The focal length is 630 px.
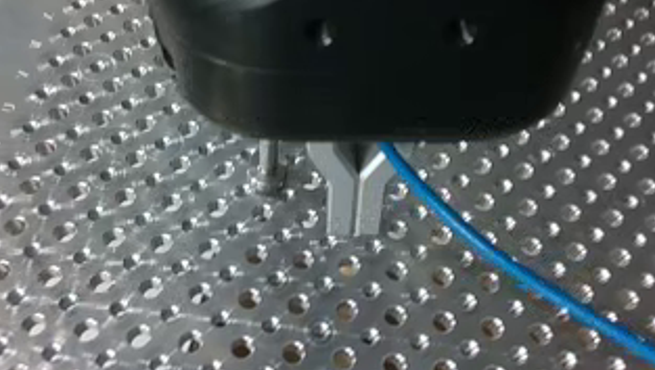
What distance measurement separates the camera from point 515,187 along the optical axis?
0.989 ft

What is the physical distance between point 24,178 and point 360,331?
0.160 metres

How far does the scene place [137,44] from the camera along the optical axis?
1.049ft

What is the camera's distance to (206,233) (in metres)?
0.272

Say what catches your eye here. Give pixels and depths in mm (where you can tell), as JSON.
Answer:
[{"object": "short post", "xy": [270, 166], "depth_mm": 278}, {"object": "cable", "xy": [528, 279]}]

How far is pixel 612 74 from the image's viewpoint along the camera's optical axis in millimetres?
347

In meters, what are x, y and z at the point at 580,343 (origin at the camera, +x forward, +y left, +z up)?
(0.266, -0.104, -0.065)

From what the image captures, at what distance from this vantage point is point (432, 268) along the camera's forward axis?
0.275 m

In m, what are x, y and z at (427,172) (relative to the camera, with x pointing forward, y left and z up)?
(0.301, -0.047, 0.006)

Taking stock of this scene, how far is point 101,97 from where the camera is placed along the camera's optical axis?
30.1 centimetres

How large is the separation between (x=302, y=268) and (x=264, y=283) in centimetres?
1.7

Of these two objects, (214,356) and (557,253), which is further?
(557,253)

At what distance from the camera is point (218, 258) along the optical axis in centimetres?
26.6

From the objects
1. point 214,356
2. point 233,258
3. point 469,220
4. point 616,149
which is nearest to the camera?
point 214,356

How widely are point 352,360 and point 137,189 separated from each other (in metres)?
0.119

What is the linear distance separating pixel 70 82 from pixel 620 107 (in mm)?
278

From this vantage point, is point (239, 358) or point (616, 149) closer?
point (239, 358)

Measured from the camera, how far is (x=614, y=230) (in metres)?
0.296
